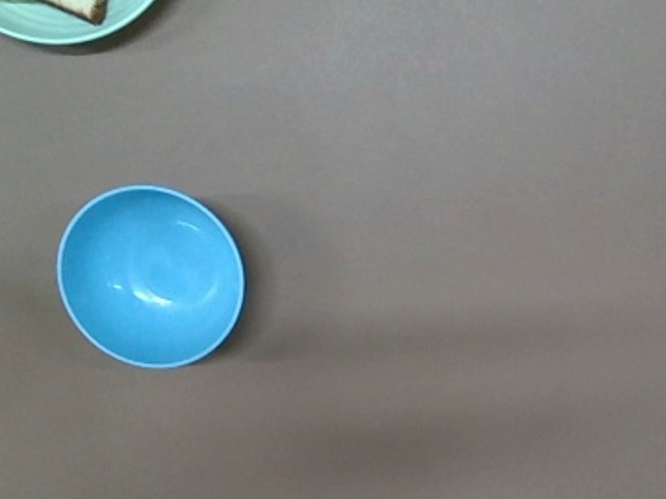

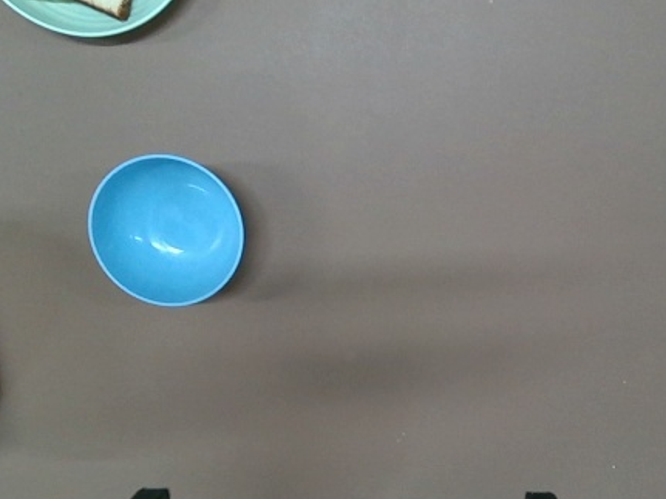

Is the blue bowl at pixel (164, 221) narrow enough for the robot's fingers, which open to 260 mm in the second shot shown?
Yes.
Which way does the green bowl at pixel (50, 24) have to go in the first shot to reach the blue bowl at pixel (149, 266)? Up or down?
Down.
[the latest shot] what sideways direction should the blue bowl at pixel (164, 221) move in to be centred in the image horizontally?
Right.
